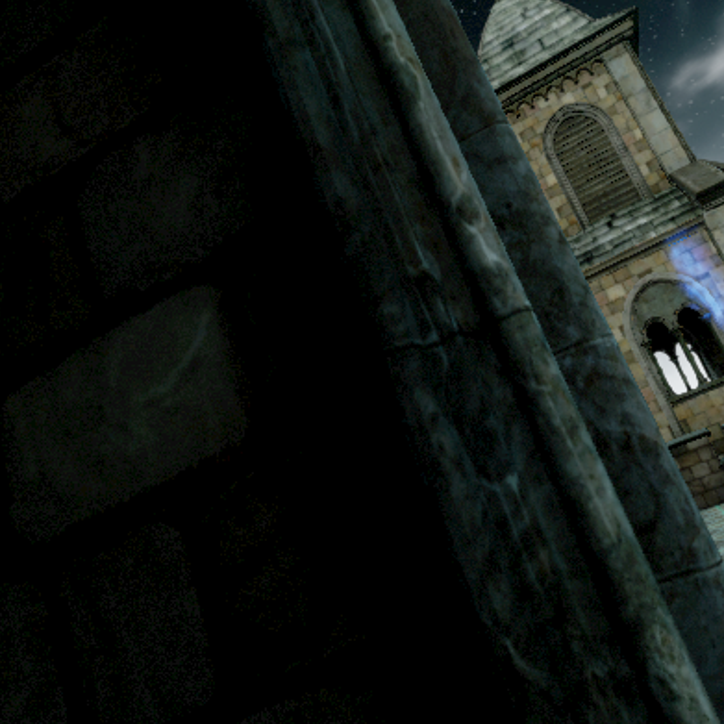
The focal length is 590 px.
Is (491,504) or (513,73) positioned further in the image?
(513,73)

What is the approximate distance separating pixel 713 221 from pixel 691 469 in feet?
20.7

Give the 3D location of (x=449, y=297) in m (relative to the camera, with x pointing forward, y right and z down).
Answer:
(0.81, 0.12, -0.09)

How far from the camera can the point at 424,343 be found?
0.79 m

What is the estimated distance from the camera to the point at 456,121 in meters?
0.98

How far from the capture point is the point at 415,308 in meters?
0.80

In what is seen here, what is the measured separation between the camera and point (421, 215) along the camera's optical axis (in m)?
0.86

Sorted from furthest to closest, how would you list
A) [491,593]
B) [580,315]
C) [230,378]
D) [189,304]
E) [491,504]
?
[189,304], [230,378], [580,315], [491,504], [491,593]

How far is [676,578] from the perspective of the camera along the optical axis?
75 cm

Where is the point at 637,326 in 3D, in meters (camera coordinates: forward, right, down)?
(14.73, 7.25, -0.93)

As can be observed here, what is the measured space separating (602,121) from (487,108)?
18189 millimetres

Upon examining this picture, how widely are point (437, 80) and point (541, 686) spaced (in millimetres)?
918

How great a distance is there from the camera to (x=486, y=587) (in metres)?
0.67

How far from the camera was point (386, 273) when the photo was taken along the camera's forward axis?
797mm

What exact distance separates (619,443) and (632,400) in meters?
0.06

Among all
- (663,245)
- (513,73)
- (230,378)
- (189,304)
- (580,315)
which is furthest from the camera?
(513,73)

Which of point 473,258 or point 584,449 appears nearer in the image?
point 584,449

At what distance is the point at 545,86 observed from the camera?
1732cm

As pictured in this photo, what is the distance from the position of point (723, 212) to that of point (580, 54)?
257 inches

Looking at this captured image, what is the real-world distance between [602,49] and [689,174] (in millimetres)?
4941

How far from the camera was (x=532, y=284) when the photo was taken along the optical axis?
2.90ft

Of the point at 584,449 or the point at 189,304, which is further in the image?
the point at 189,304

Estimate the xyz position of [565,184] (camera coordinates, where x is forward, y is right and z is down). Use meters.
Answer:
(16.70, 6.02, -5.23)
